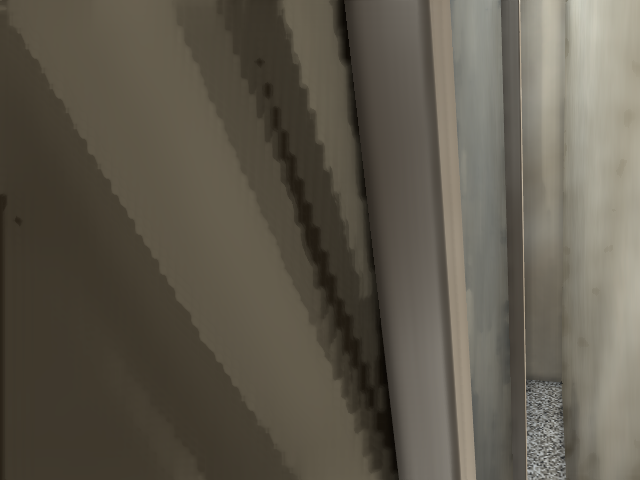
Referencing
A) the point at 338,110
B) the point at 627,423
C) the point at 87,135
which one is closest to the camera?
the point at 87,135

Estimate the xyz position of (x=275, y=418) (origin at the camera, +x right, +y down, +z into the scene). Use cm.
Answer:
(-1.2, 4.8, 15.4)

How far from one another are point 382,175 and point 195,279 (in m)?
0.125

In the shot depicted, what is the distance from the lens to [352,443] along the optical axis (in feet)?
0.708

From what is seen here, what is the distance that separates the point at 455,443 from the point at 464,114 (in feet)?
1.121

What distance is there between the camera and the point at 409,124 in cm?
21.7

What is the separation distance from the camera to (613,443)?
55.3 cm

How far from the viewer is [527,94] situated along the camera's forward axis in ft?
5.904

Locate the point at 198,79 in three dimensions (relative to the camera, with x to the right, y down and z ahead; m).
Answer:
(-0.025, -0.034, 0.120)

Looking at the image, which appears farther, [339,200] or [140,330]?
[339,200]

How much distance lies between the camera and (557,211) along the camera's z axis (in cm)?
190.3

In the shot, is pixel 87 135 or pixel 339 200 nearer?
pixel 87 135

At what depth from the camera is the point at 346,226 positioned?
0.689 ft

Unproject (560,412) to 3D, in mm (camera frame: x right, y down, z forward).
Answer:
(830, 595, 1979)

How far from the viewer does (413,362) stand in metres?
0.257

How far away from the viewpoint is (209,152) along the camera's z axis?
4.87 inches

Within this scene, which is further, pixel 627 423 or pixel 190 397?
pixel 627 423

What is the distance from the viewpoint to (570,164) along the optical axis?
1396 millimetres

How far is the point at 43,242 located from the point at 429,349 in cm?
19.6

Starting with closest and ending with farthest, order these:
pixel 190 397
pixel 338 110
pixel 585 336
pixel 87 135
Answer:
pixel 87 135, pixel 190 397, pixel 338 110, pixel 585 336

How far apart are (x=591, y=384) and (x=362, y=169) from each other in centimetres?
71.8

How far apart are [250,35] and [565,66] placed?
1.771m

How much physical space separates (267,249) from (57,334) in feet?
0.231
